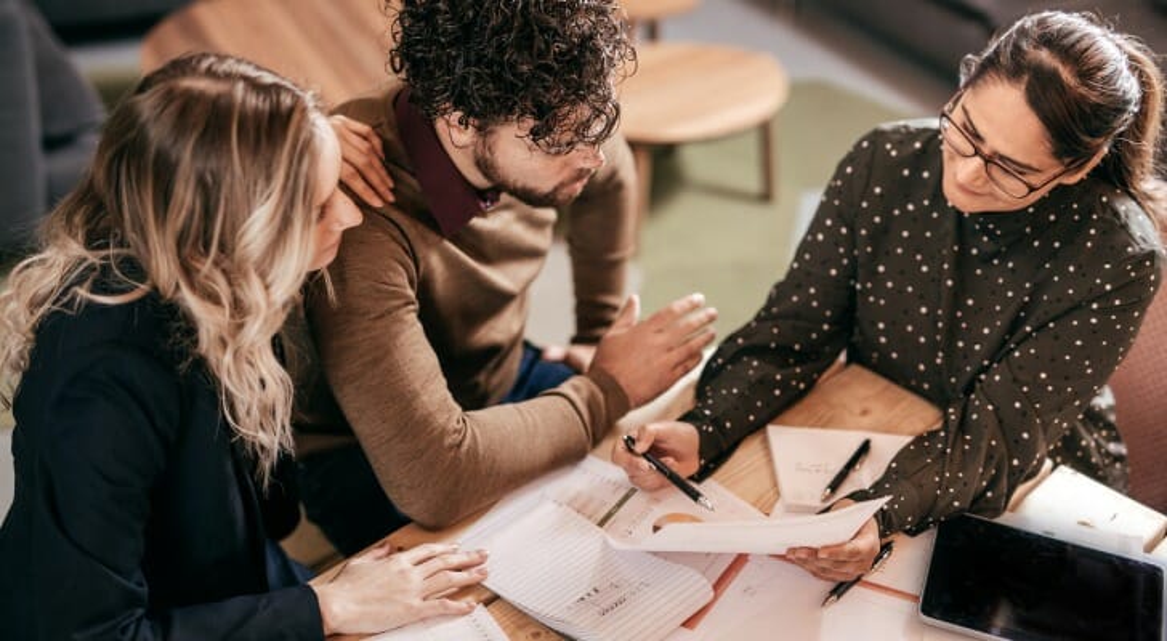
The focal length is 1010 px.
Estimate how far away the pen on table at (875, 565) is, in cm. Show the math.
Opposite edges: (822, 606), (894, 544)
Real size parallel to the image plane ≈ 10.7 cm
Size in the image = √((894 - 822)² + (606 - 544)²) = 95 px
Distance from the camera = focal length × real size / size in the image = 1010 × 10.7 / 95 = 113.8 cm
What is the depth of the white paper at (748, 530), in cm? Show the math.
Opposite edges: (607, 541), (882, 507)
Real size parallel to the image plane ≈ 29.0 cm
Size in the image = √((882 - 607)² + (541 - 507)²) = 277 px
Distance from the camera = focal length × real size / size in the image = 1010 × 29.0 / 277 = 105.7 cm
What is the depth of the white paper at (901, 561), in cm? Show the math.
Opposite edges: (932, 528), (912, 596)
Real size parallel to the image plane ≈ 8.3 cm
Size in the image = √((932 - 912)² + (596 - 528)²) = 71 px
Distance from the camera = focal length × real size / size in the image = 1010 × 8.3 / 71 = 118.1 cm
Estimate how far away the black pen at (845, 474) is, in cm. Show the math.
Opposite edges: (870, 441), (821, 501)
Real size parallel to the image plane ≈ 10.1 cm
Size in the image = √((870 - 821)² + (501 - 441)²) = 77 px
Distance from the camera = focal length × real size / size in the image = 1010 × 10.1 / 77 = 132.5 cm
